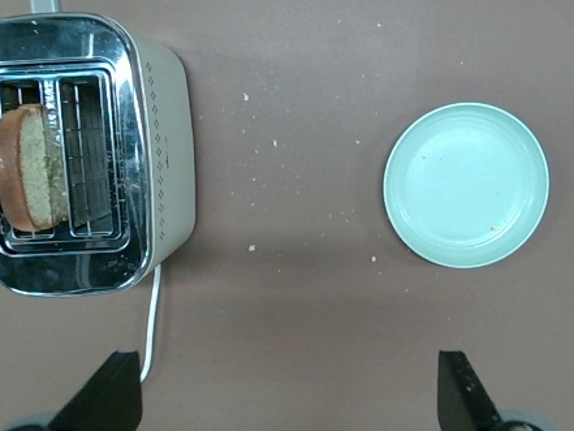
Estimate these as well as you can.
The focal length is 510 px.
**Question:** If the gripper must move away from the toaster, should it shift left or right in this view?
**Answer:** right

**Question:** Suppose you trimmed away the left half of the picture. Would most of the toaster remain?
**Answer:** no

